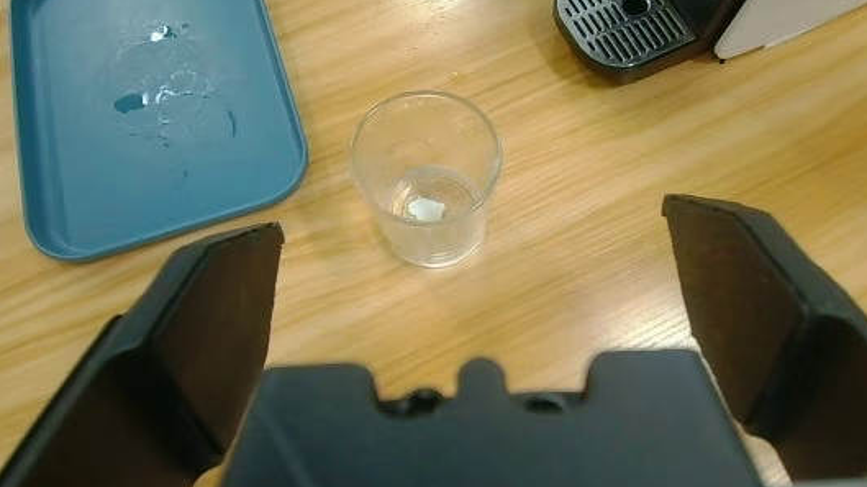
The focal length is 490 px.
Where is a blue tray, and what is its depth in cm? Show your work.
Position in the image: (159, 130)
Edges: (17, 124), (277, 50)
Apparent size = sqrt((277 - 17)^2 + (124 - 50)^2) = 270 px
Actual size ≈ 17.1 cm
Depth = focal length * actual size / apparent size = 490 * 17.1 / 270 = 31.0 cm
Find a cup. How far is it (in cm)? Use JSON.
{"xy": [426, 148], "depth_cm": 28.9}
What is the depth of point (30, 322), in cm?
28.2
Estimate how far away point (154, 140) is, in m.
0.316
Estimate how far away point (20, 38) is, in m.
0.326
